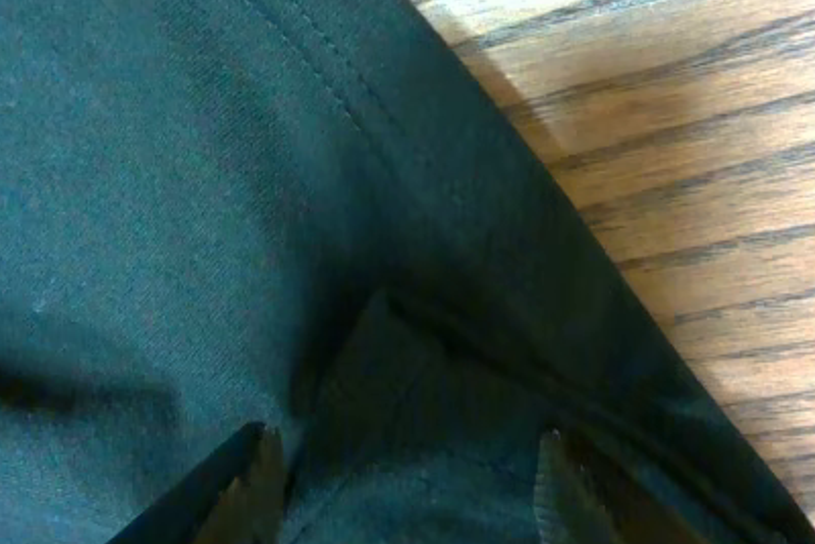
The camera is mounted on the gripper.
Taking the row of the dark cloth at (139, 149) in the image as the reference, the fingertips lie below it.
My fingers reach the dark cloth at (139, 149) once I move 4.5 centimetres to the left, 3.5 centimetres up and 3.4 centimetres forward.
